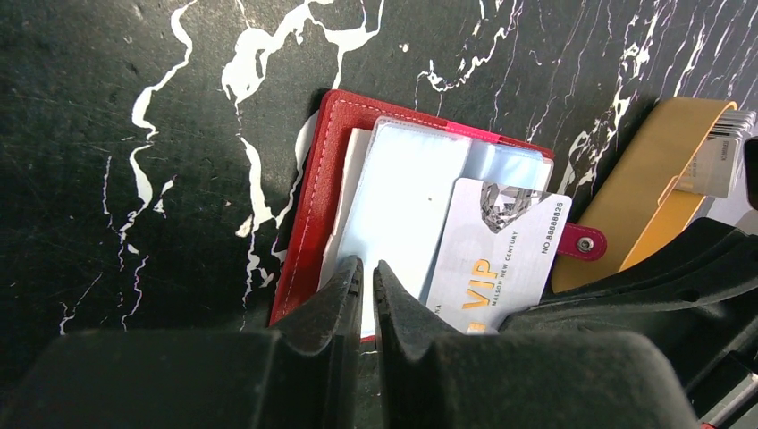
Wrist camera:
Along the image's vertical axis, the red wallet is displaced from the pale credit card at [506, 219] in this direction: up.
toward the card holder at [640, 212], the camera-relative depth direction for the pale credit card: farther
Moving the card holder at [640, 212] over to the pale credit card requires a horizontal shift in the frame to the left.
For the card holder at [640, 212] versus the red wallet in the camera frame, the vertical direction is down.
